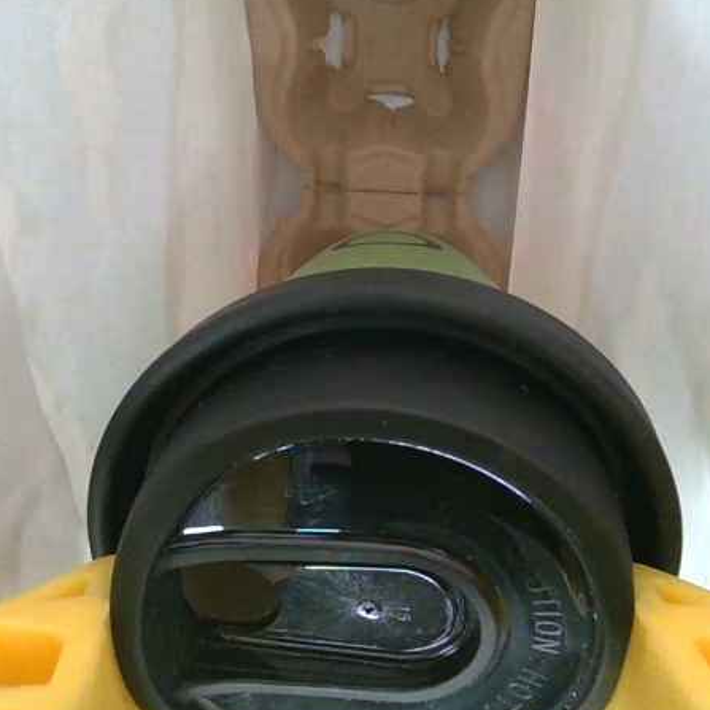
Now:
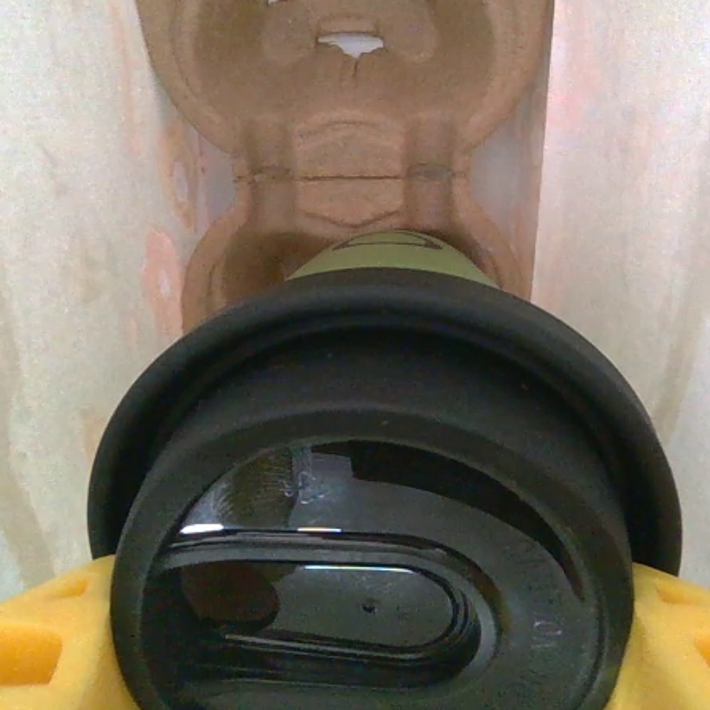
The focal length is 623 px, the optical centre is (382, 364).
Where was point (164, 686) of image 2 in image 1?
on the gripper
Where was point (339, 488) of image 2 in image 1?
moved
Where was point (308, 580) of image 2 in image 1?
moved
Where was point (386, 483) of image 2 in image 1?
moved
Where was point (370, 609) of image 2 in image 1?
moved
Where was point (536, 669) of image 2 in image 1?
on the gripper
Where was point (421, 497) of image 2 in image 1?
moved
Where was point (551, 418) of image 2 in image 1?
on the gripper
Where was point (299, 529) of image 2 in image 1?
moved
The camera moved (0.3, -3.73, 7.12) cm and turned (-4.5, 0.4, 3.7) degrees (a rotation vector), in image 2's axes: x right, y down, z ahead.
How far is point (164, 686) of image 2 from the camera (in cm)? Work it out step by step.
Match in image 1: it moves with the camera, so can't triangulate
Estimated depth: about 6.0 cm
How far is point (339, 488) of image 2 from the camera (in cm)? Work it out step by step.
Match in image 1: it moved, so can't triangulate
Estimated depth: about 7.0 cm
